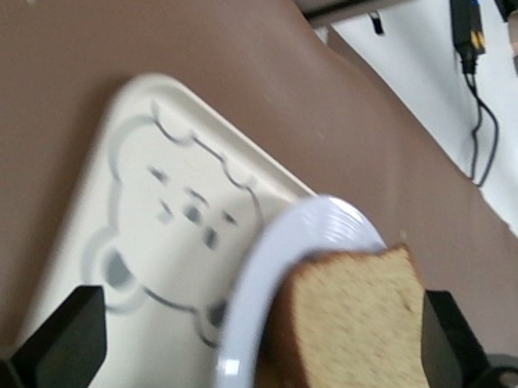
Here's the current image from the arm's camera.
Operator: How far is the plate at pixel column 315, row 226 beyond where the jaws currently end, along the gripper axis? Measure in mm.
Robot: 154 mm
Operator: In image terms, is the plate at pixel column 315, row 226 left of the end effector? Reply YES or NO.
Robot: NO
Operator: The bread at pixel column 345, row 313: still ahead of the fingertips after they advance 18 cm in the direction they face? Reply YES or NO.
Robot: NO
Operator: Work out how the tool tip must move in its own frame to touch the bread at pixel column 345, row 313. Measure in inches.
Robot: 1.4 in right, 2.3 in down, 5.0 in forward
